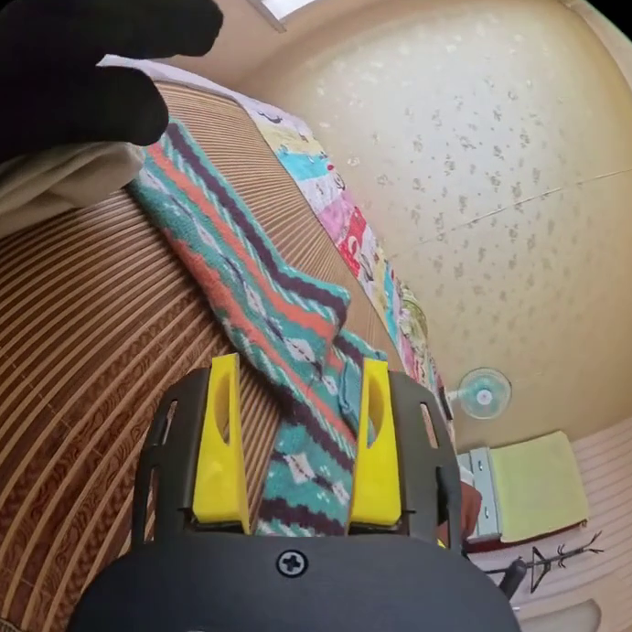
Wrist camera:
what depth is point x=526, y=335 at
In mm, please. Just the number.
1659
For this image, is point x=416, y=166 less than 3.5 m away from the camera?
yes
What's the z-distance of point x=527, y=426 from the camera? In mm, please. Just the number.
2015
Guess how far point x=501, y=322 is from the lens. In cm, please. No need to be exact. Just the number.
168
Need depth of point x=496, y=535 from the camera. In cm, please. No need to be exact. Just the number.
147
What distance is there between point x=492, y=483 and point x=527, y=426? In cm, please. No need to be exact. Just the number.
70
